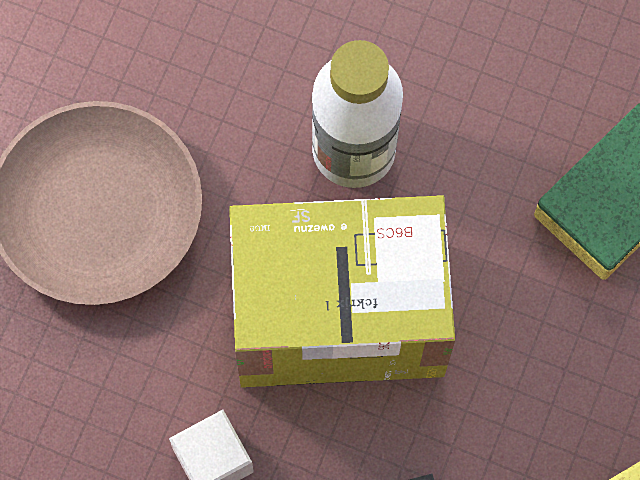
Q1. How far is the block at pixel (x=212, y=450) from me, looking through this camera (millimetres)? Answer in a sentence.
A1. The distance between the lens and the block at pixel (x=212, y=450) is 1003 mm.

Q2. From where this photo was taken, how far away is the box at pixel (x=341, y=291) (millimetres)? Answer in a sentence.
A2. The range from the camera to the box at pixel (x=341, y=291) is 976 mm.

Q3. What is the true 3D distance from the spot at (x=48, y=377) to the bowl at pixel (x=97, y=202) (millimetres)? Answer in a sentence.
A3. The actual distance between the spot at (x=48, y=377) and the bowl at pixel (x=97, y=202) is close to 103 mm.

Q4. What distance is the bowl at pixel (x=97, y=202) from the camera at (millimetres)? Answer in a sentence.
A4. Along the camera's viewing axis, the bowl at pixel (x=97, y=202) is 1073 mm out.

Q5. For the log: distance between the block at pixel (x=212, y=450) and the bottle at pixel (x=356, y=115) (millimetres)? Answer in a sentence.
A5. Going straight from the block at pixel (x=212, y=450) to the bottle at pixel (x=356, y=115) covers 192 mm.

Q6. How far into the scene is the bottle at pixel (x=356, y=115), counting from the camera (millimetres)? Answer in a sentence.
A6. Relative to the camera, the bottle at pixel (x=356, y=115) sits at a depth of 989 mm.

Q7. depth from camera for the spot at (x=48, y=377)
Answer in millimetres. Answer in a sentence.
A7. The camera is separated from the spot at (x=48, y=377) by 1048 mm.

